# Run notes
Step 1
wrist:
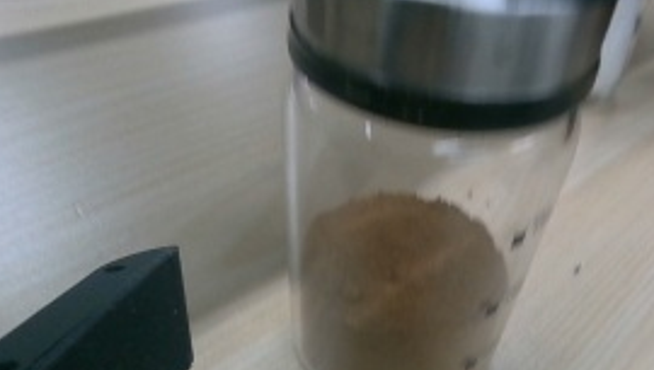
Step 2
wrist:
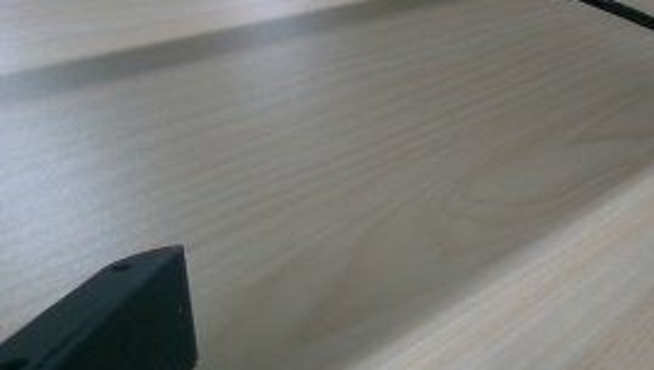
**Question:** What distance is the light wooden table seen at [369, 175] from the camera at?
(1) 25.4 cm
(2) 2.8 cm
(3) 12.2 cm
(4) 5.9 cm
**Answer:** 1

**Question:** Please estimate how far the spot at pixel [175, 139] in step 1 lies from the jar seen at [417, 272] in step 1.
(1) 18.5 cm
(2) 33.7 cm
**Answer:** 1

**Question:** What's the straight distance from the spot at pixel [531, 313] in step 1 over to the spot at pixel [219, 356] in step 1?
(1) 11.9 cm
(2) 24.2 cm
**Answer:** 1

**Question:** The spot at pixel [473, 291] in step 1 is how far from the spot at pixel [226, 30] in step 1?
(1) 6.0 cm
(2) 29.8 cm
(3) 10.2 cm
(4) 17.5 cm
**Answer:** 2

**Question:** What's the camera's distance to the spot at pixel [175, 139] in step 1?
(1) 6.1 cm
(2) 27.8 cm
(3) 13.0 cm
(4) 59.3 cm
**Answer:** 2

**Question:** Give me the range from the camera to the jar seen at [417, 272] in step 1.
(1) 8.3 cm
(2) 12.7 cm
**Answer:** 2

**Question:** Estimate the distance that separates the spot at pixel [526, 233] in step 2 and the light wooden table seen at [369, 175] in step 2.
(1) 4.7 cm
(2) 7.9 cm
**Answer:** 2

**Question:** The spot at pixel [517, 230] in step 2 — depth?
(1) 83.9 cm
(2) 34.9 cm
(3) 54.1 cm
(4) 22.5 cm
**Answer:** 4

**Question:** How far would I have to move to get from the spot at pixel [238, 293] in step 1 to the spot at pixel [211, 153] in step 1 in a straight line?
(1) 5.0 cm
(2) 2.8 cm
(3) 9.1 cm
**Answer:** 3

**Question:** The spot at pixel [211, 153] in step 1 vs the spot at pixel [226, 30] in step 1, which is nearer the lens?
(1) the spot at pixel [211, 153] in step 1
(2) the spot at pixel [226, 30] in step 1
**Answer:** 1

